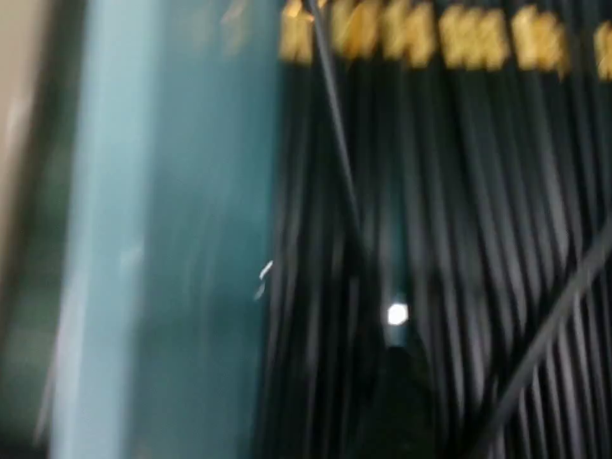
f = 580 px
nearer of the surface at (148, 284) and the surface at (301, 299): The surface at (148, 284)
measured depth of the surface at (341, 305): 196mm
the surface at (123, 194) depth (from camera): 134mm
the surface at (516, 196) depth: 202mm
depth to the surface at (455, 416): 191mm
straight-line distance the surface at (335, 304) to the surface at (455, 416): 55mm
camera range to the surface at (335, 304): 196mm
